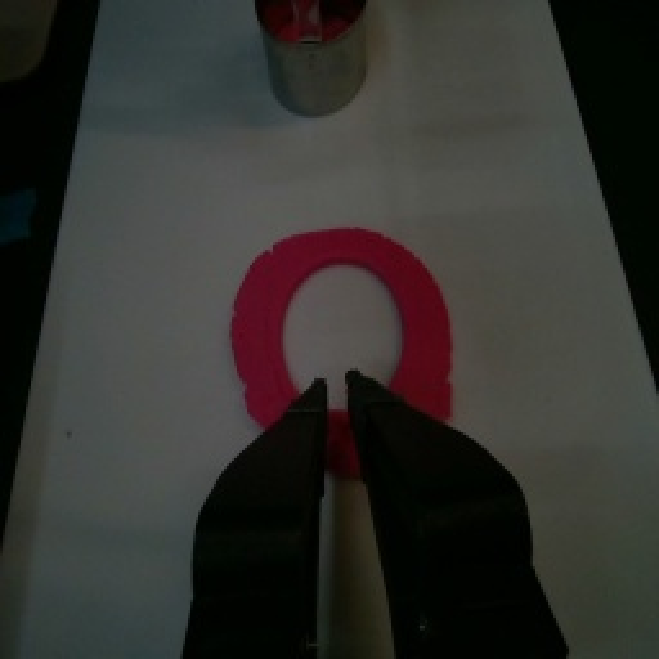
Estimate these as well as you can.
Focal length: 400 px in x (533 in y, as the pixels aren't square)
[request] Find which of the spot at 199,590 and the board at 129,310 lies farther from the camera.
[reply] the board at 129,310
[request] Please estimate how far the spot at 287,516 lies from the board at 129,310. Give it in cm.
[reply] 14.0 cm
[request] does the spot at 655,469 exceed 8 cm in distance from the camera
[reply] yes
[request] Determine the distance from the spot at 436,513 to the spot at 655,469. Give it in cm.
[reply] 12.2 cm
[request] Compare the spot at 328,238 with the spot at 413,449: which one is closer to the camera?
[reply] the spot at 413,449
